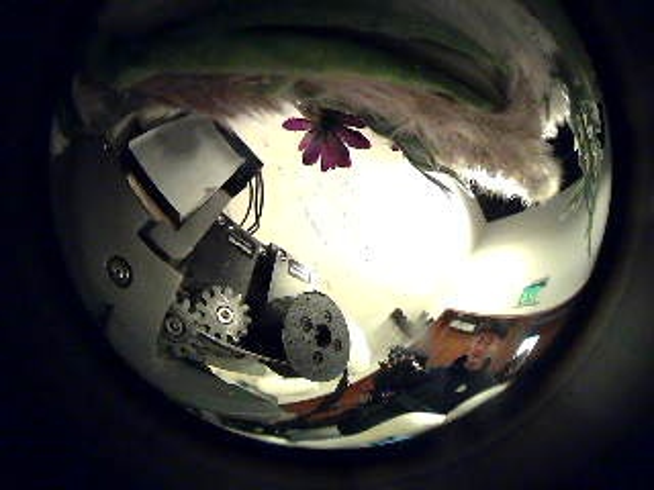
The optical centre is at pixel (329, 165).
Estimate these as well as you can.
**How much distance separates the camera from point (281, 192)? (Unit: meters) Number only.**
1.26

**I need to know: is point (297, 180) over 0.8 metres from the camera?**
Yes

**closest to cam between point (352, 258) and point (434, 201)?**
point (352, 258)

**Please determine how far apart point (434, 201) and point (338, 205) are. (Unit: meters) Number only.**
1.15

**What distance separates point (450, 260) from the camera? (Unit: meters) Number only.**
1.25

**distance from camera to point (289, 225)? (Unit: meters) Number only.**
1.16

